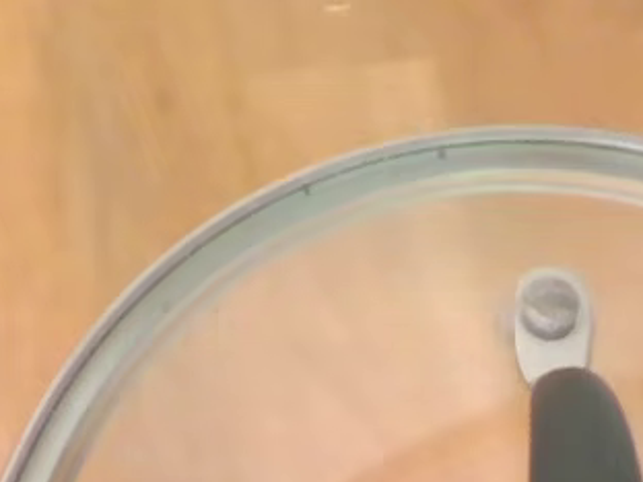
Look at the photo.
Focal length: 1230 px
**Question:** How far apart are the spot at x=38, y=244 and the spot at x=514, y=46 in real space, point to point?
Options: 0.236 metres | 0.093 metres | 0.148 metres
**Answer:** 0.148 metres

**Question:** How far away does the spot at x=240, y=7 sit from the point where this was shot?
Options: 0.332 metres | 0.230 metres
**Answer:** 0.332 metres

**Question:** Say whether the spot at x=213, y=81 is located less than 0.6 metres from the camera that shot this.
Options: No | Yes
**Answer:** Yes

